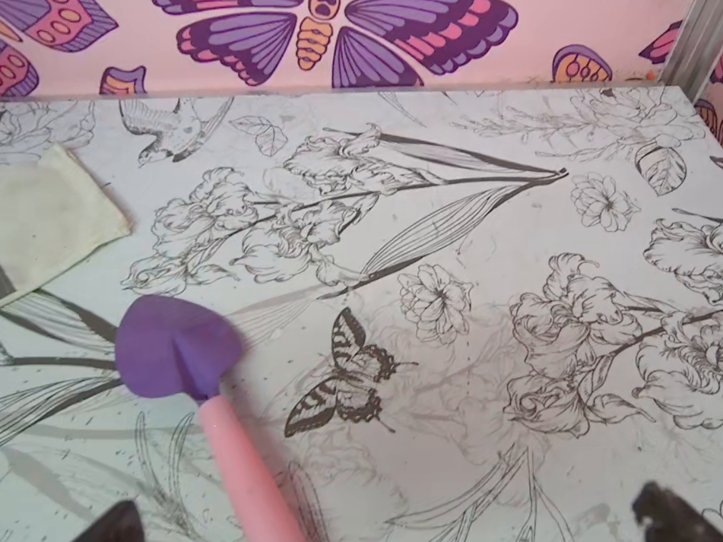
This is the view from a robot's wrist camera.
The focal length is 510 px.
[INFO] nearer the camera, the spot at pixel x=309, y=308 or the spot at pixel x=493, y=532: spot at pixel x=493, y=532
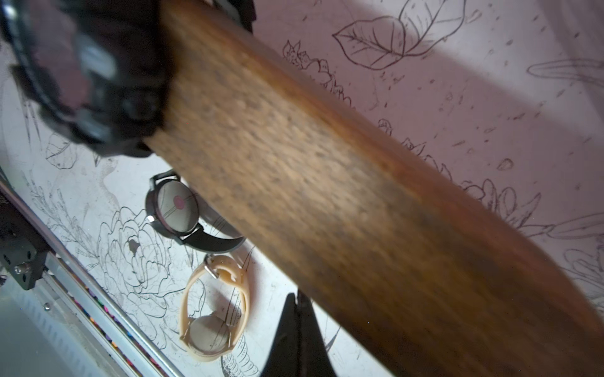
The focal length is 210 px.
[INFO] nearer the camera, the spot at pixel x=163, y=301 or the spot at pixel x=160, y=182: spot at pixel x=160, y=182
